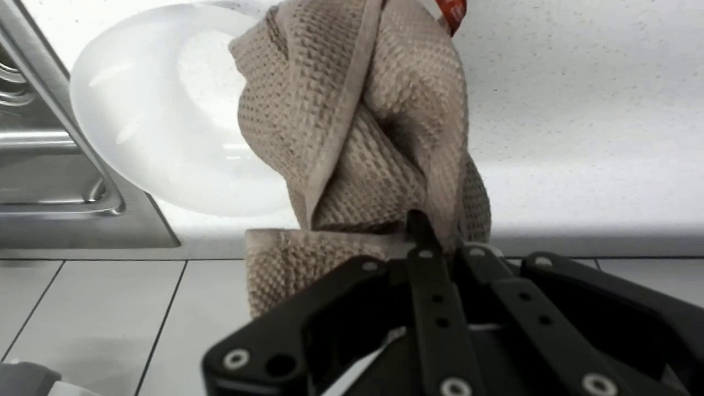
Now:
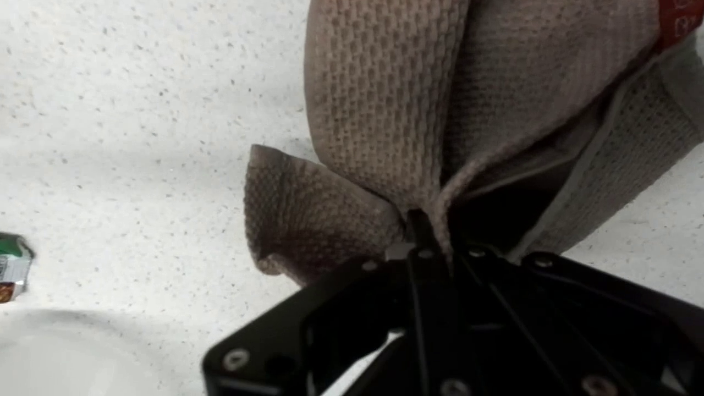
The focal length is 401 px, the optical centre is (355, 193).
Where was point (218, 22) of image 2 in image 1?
out of view
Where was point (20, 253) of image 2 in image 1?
out of view
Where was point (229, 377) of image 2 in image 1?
on the gripper
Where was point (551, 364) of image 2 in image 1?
on the gripper
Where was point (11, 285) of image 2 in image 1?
out of view
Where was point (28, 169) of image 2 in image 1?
out of view
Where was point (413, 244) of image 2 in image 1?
on the gripper
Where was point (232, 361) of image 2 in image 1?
on the gripper
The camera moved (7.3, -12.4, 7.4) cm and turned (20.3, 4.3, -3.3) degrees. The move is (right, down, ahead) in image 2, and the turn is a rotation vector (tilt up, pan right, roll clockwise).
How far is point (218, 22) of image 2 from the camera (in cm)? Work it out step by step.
Match in image 1: out of view, so can't triangulate
Depth by eye ≈ 19.3 cm
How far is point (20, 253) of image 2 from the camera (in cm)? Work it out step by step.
Match in image 1: out of view, so can't triangulate
Depth by eye ≈ 25.1 cm
